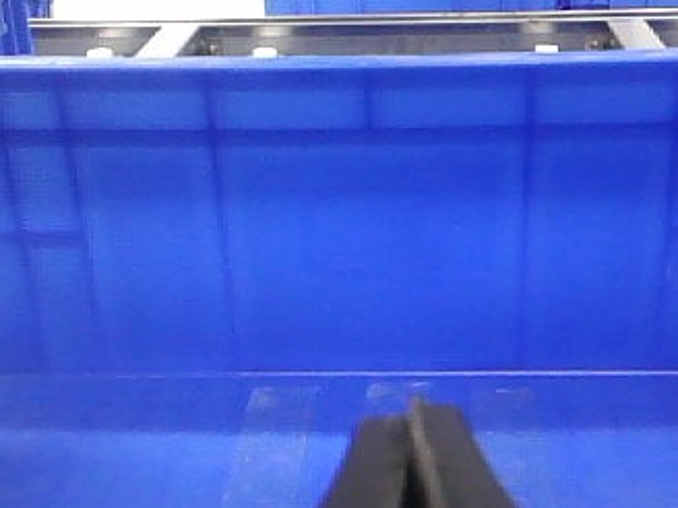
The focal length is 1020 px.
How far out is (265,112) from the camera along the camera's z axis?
0.444 m

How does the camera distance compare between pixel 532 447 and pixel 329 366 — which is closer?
pixel 532 447

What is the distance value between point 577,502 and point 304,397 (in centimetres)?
13.8

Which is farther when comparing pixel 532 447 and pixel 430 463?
pixel 532 447

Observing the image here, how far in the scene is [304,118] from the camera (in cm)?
44.4

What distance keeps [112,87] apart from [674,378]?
29.5cm

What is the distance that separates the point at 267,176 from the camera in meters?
0.457

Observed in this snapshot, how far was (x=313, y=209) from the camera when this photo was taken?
1.518 feet

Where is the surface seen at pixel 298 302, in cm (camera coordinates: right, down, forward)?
(-1.9, 2.3, 48.5)

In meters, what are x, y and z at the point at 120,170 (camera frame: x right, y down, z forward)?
(-0.098, -0.038, 0.462)

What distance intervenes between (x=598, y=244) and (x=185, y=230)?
190mm

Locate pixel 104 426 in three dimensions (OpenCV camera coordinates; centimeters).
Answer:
(-10.7, 7.9, 47.9)

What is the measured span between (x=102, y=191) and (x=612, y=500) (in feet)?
0.852

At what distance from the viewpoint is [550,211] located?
45.5 centimetres

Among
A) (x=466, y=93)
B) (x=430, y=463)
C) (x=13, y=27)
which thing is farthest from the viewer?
(x=13, y=27)

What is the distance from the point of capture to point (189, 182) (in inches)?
18.17

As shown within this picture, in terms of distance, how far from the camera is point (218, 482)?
17.41 inches

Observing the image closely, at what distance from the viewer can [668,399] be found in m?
0.474

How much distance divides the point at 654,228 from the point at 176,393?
9.37 inches

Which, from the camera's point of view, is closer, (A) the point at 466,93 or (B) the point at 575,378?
(A) the point at 466,93

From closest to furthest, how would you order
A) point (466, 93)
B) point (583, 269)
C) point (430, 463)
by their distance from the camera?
point (430, 463) → point (466, 93) → point (583, 269)

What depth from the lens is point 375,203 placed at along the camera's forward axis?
0.459 metres

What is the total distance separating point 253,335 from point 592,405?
0.537 feet
